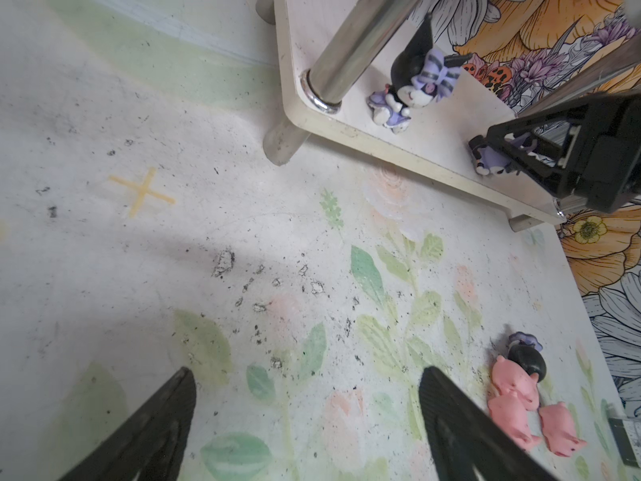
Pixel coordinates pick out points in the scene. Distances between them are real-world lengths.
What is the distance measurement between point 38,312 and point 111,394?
45 millimetres

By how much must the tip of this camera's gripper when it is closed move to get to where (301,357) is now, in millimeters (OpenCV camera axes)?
(-8, 22, 80)

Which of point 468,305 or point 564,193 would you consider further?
point 468,305

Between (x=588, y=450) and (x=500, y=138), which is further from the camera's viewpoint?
(x=588, y=450)

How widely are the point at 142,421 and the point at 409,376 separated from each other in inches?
8.10

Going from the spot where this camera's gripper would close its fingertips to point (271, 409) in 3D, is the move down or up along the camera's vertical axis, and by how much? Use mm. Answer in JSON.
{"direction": "down", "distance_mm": 42}

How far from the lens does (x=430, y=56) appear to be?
0.513ft

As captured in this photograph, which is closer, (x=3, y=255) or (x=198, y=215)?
(x=3, y=255)

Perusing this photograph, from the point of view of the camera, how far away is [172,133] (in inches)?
6.70

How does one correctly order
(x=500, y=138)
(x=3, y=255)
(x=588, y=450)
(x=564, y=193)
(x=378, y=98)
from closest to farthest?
1. (x=3, y=255)
2. (x=378, y=98)
3. (x=564, y=193)
4. (x=500, y=138)
5. (x=588, y=450)

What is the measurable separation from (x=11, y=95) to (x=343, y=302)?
0.222 meters

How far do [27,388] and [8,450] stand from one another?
1.9cm

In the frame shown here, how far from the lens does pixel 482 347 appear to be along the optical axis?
0.305 meters

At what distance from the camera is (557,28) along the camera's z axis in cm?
51.7

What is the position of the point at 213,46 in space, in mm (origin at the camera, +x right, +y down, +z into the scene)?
(-89, -150, 214)

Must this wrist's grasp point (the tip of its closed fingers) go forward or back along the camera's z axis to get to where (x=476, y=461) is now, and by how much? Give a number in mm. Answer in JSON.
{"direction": "back", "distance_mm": 23}

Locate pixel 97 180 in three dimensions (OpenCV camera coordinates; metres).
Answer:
(-0.119, -0.030, 0.138)

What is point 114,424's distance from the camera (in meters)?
0.115

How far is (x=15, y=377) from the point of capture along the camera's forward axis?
10.2 cm

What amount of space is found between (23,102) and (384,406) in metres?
0.277

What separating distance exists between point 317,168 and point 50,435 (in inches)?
8.50

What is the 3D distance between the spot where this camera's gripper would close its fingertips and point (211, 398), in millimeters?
74

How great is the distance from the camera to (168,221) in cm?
15.3

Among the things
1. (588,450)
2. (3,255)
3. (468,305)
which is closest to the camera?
(3,255)

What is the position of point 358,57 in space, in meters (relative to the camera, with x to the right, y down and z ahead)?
(0.020, -0.089, 0.139)

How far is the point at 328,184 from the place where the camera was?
0.796 ft

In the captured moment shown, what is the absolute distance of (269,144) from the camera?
0.202m
